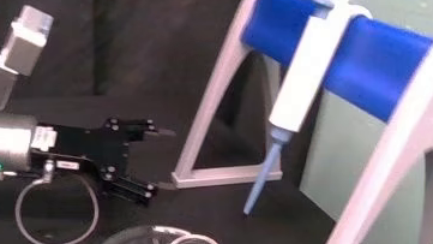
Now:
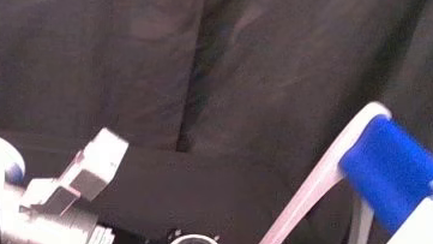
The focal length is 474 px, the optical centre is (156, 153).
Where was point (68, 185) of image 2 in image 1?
[4, 64]
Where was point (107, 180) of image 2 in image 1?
[39, 47]
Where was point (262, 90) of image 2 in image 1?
[163, 21]
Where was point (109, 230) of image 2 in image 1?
[50, 128]
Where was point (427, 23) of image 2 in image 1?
out of view
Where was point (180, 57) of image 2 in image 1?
out of view
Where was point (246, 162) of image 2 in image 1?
[163, 94]
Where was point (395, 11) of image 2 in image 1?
out of view
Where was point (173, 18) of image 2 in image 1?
out of view
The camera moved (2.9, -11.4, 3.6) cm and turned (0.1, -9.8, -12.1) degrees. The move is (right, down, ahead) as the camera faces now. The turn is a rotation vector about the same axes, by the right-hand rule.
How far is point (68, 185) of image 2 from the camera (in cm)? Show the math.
Match in image 1: (4, 64)
Lens distortion: small
Without the rotation = (4, 64) rotated by (-0.1, 9.8, 12.1) degrees = (110, 47)
Shift in y = 47 - 185 = -138 px
Pixels from centre = 47 - 153 = -106 px
Depth = (focal length × move down - pixels from centre × move ahead) / shift = (474 × (-11.4) - (-106) × 3.6) / (-138) = (-5403.6 - (-381.6)) / (-138) = -5022 / (-138) = 36.4 cm
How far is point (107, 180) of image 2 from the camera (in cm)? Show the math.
Match in image 1: (39, 47)
Lens distortion: small
Without the rotation = (39, 47) rotated by (-0.1, 9.8, 12.1) degrees = (146, 37)
Shift in y = 37 - 180 = -143 px
Pixels from centre = 37 - 153 = -116 px
Depth = (focal length × move down - pixels from centre × move ahead) / shift = (474 × (-11.4) - (-116) × 3.6) / (-143) = (-5403.6 - (-417.6)) / (-143) = -4986 / (-143) = 34.9 cm
